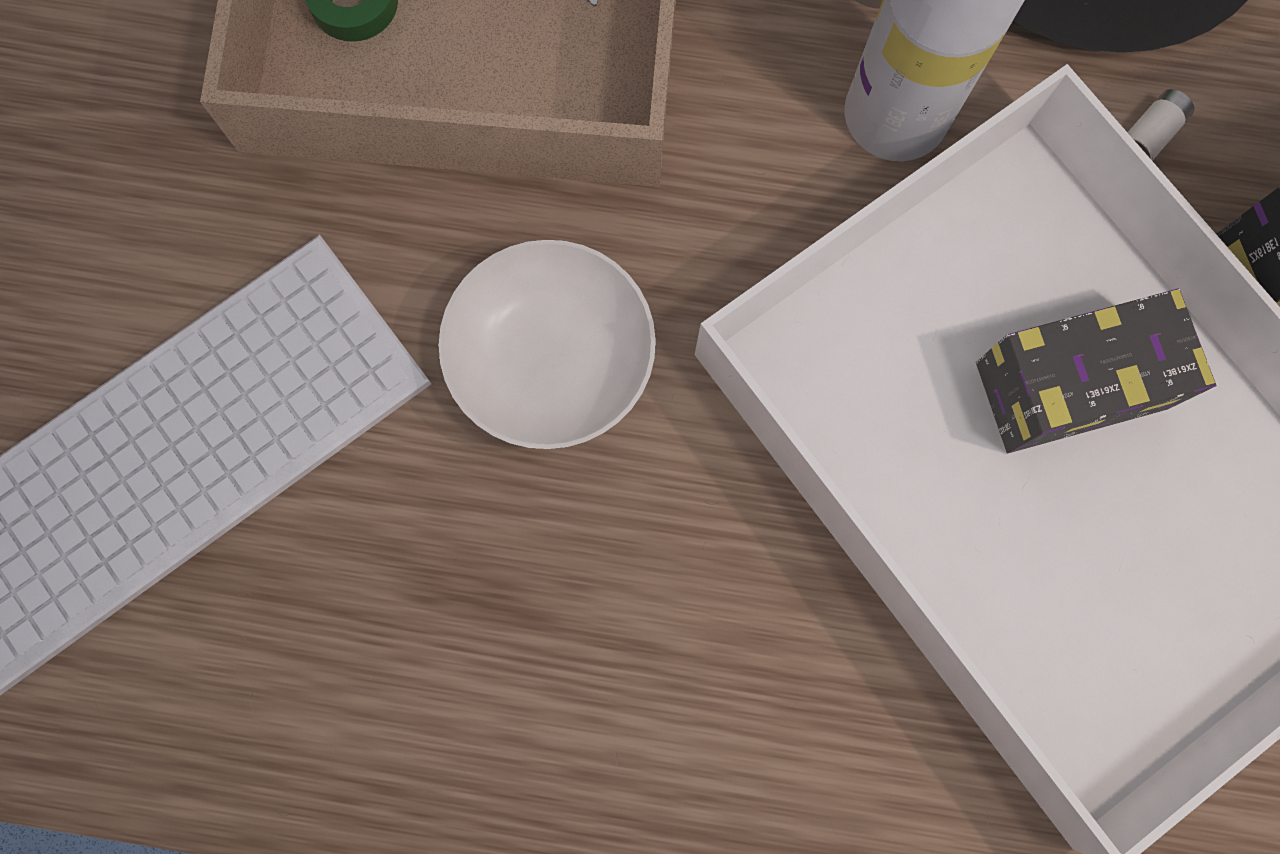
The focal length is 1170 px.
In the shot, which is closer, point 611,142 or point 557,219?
point 611,142

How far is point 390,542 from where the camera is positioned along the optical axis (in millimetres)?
778

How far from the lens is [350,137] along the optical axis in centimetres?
79.4

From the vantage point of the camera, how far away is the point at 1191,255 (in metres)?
0.77

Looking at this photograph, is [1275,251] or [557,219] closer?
[1275,251]

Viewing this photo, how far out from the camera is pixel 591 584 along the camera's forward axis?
77.4 cm

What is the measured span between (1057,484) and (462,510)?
15.68 inches

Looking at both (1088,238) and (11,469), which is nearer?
(11,469)

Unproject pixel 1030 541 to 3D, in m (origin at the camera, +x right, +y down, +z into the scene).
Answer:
(0.259, 0.076, 0.779)

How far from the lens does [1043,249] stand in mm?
820

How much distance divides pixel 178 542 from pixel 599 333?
0.31m

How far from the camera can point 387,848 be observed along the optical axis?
2.427 feet

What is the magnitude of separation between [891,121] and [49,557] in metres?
0.62

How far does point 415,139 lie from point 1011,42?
0.43m

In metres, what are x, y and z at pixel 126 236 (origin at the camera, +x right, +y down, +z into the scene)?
(-0.358, -0.133, 0.820)

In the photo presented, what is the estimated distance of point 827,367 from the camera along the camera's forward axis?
0.80 meters

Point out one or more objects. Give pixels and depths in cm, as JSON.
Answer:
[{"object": "battery", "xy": [1162, 121], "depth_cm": 81.5}, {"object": "bowl", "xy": [547, 344], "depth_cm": 80.2}]

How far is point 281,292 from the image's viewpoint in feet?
2.61
